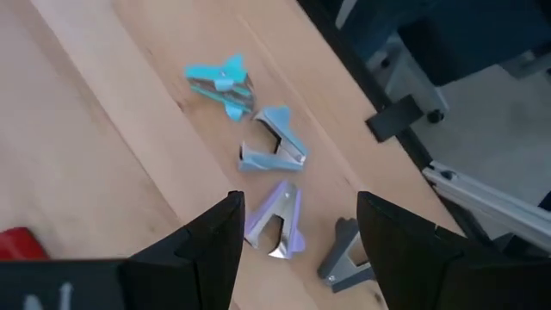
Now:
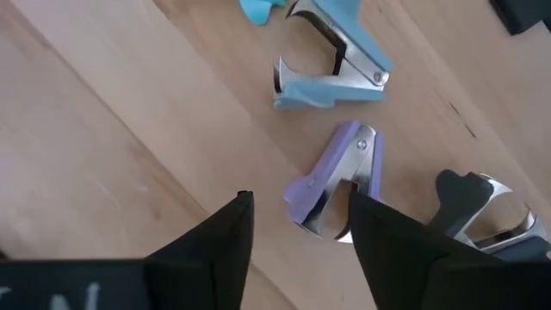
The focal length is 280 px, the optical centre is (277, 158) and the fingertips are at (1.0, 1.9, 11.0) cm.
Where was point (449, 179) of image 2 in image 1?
[341, 222]
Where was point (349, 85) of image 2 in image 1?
[282, 160]
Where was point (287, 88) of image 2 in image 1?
[246, 157]
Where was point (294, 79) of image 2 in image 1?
[251, 153]
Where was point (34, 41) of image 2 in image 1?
[100, 114]
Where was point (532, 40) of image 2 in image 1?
[390, 146]
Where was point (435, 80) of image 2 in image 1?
[335, 163]
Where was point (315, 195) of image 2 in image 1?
[256, 222]
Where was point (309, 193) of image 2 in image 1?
[253, 221]
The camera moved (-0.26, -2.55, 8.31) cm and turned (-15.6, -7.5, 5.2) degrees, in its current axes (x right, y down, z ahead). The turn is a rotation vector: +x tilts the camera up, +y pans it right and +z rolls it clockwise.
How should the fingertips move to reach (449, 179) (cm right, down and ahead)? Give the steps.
Same point in image 1: (341, 222)
Lens distortion: small
With the camera's turn undone = (341, 222) rotated by (15.6, 7.5, -5.2) degrees = (381, 138)
Parallax in x = 381 − 449 = -68 px
Pixels from centre = 381 − 277 = 104 px
Depth = (focal length × move right − pixels from centre × move ahead) / parallax = (280 × (-0.26) − 104 × 8.31) / (-68) = (-72.8 − 864.24) / (-68) = -937.04 / (-68) = 13.8 cm
Right of the camera = (x − centre x) × depth / focal length = (449 − 277) × 13.8 / 280 = 8.5 cm
Down from the camera = (y − centre y) × depth / focal length = (179 − 158) × 13.8 / 280 = 1.0 cm
Offset = (right, down, depth) − fingertips = (8.5, 1.0, 13.8) − (1.0, 1.9, 11.0) = (7.5, -0.9, 2.8) cm
Would the fingertips close on that exact spot? no
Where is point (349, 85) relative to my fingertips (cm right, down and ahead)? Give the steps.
Same point in image 1: (282, 160)
Lens distortion: small
With the camera's turn undone = (282, 160) rotated by (15.6, 7.5, -5.2) degrees = (317, 79)
Parallax in x = 317 − 349 = -32 px
Pixels from centre = 317 − 277 = 40 px
Depth = (focal length × move right − pixels from centre × move ahead) / parallax = (280 × (-0.26) − 40 × 8.31) / (-32) = (-72.8 − 332.4) / (-32) = -405.2 / (-32) = 12.7 cm
Right of the camera = (x − centre x) × depth / focal length = (349 − 277) × 12.7 / 280 = 3.3 cm
Down from the camera = (y − centre y) × depth / focal length = (85 − 158) × 12.7 / 280 = -3.3 cm
Offset = (right, down, depth) − fingertips = (3.3, -3.3, 12.7) − (1.0, 1.9, 11.0) = (2.3, -5.2, 1.7) cm
Would the fingertips close on that exact spot? no
